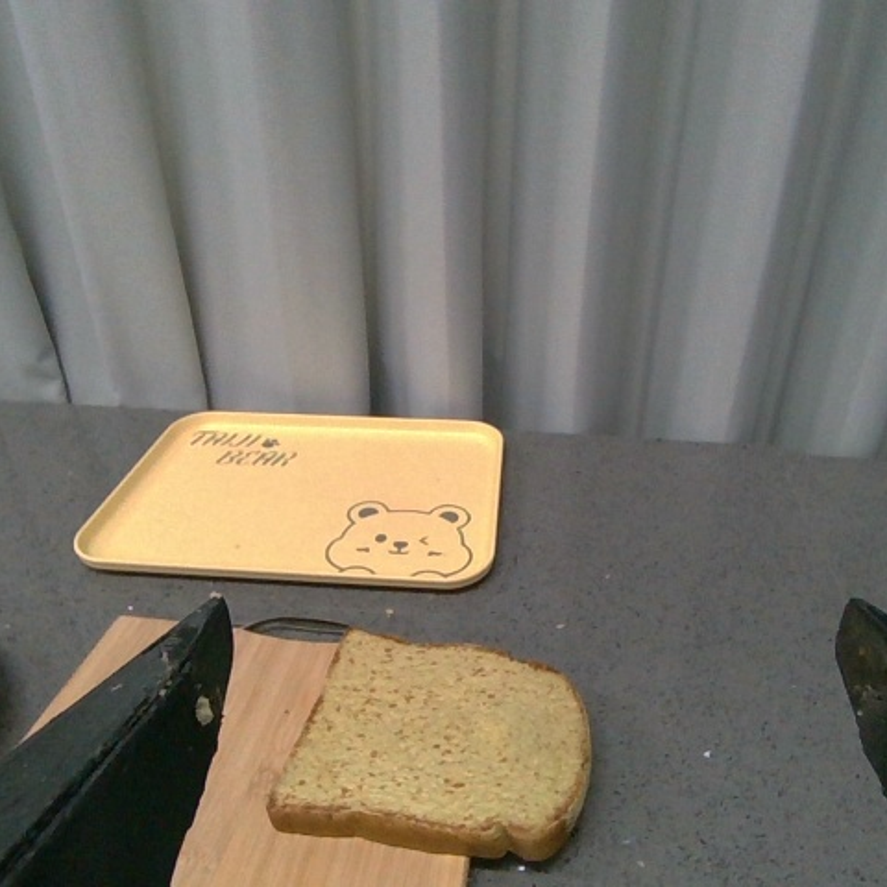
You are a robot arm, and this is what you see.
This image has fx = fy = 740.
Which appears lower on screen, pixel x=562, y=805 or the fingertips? Pixel x=562, y=805
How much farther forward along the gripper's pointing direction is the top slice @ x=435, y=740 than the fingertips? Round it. 17 centimetres
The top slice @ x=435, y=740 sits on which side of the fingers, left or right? Left
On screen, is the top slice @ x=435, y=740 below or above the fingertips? Below
